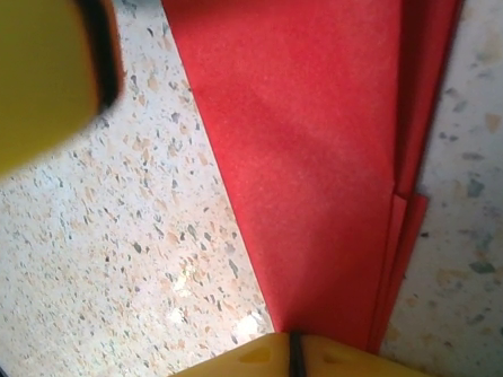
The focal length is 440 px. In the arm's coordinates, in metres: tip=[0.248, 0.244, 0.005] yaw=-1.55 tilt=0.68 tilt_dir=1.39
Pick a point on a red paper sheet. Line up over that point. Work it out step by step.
Red paper sheet: at (291, 11)
Where the gripper would land: (303, 351)
Offset right in the image ≈ 0.001 m
Offset up in the image ≈ 0.067 m
Image right, in the arm's axes = (cos(yaw), sin(yaw)) = (cos(-1.55), sin(-1.55)) = (0.021, -1.000)
Image up, in the arm's axes = (-sin(yaw), cos(yaw)) = (1.000, 0.021)
Move = offset right × image right + offset up × image up = 0.001 × (0.021, -1.000) + 0.067 × (1.000, 0.021) = (0.067, 0.000) m
Target = tip + move = (0.248, 0.244) + (0.067, 0.000) = (0.315, 0.244) m
Length of the move = √(0.067² + 0.000²) = 0.067 m
Already lined up (within 0.02 m)? 0.067 ≥ 0.02, so no
